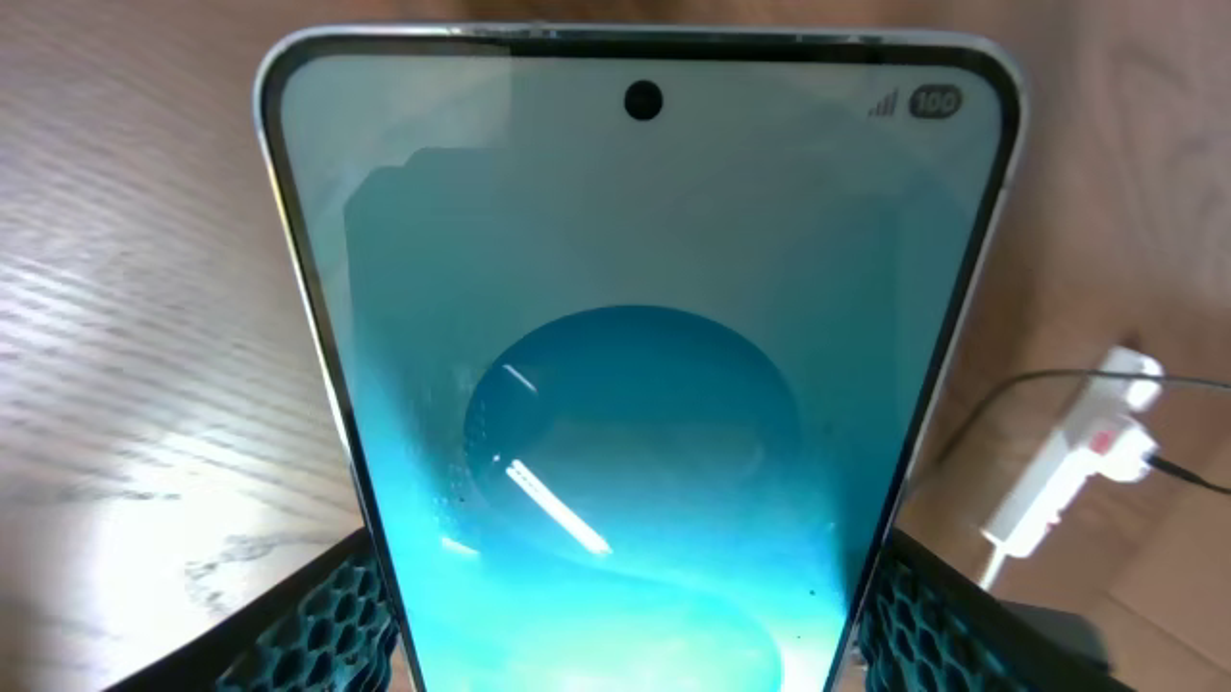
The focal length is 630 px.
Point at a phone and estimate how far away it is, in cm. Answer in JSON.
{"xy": [639, 223], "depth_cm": 6.0}
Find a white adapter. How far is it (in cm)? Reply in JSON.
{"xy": [1101, 443], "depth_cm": 51.1}
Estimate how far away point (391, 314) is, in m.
0.066
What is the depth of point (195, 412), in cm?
22.1
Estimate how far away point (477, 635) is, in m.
0.092
